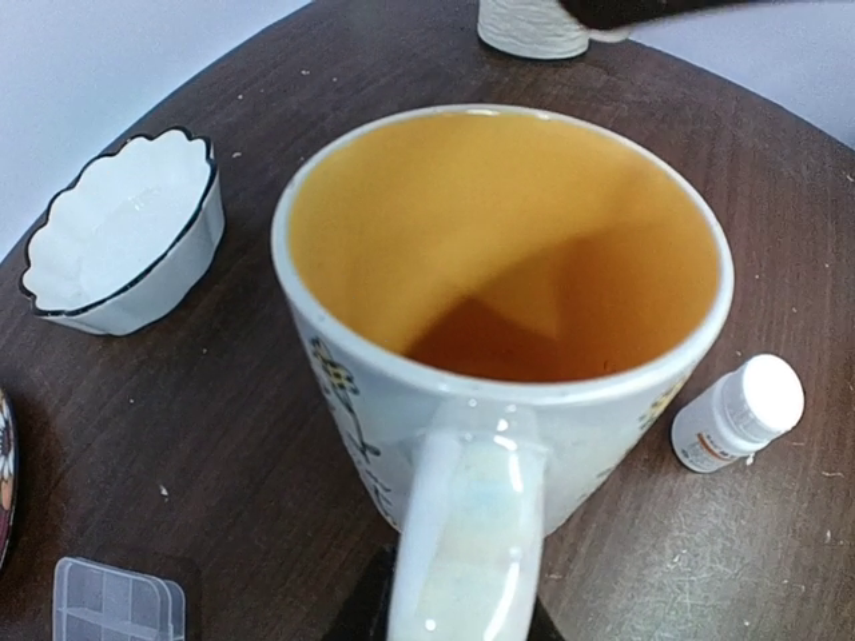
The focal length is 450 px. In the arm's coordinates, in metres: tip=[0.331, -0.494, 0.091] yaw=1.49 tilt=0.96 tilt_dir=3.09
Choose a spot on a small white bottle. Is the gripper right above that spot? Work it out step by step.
Small white bottle: at (752, 406)
Where the gripper would land: (444, 566)
Error right in the image ≈ 0.104 m
Error up in the image ≈ 0.042 m
Image right, in the arm's axes = (cos(yaw), sin(yaw)) = (cos(1.49), sin(1.49)) = (0.081, 0.997)
Image up, in the arm's axes = (-sin(yaw), cos(yaw)) = (-0.997, 0.081)
Move = error right × image right + error up × image up = 0.104 × (0.081, 0.997) + 0.042 × (-0.997, 0.081) = (-0.033, 0.107) m
New position = tip + move = (0.331, -0.494) + (-0.033, 0.107) = (0.298, -0.387) m
Length of the move = √((-0.033)² + 0.107²) = 0.112 m
Lined up (within 0.02 m)? 0.112 ≥ 0.02, so no
